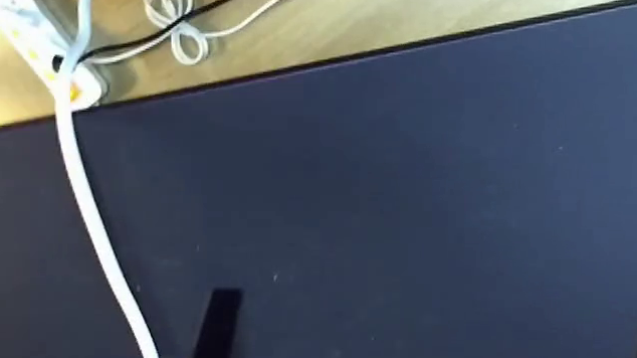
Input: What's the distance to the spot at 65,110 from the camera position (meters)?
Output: The camera is 0.487 m from the spot at 65,110.
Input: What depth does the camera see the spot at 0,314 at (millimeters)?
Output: I'd estimate 534 mm.
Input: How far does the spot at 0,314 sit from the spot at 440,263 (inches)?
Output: It comes to 12.7 in.
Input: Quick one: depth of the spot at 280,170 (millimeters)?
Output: Approximately 482 mm.
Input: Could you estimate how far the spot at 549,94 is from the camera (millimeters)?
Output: About 458 mm.
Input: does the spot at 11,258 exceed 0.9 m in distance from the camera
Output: No.
